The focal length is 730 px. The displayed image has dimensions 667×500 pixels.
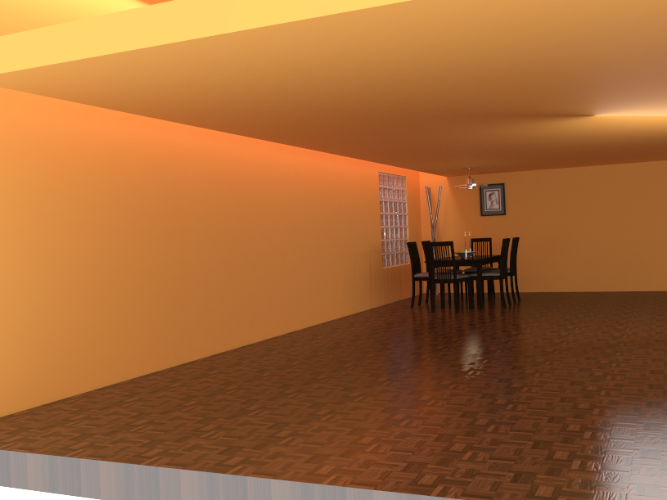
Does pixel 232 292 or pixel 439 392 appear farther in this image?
pixel 232 292

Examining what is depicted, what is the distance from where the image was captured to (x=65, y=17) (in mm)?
4556

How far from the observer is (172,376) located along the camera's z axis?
5015mm

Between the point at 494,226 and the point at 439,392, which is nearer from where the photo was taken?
the point at 439,392

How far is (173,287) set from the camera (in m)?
5.45

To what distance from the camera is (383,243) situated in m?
9.45

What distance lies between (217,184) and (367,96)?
2.19 metres

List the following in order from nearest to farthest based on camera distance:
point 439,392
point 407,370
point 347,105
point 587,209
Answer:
point 439,392, point 347,105, point 407,370, point 587,209

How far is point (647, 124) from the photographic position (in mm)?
5872

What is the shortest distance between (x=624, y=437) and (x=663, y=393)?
913 mm

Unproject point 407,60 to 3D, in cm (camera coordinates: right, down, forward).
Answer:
(34, -88, 334)

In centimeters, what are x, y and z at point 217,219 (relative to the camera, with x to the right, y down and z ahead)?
(-95, -25, 599)

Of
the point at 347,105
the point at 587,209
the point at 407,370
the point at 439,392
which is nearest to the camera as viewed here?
the point at 439,392

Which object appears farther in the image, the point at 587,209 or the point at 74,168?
the point at 587,209

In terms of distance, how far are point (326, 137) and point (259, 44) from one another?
2.92 metres

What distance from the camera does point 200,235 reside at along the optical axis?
5.78 m

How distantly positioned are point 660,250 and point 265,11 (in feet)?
26.8

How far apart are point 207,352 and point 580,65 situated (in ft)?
11.8

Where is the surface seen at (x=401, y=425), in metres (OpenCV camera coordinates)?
(0.32, 0.83, 3.46)

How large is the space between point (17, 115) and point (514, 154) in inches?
205

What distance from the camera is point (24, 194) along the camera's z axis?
4.23m

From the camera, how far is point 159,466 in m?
3.01

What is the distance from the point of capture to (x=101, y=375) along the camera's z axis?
4754 millimetres
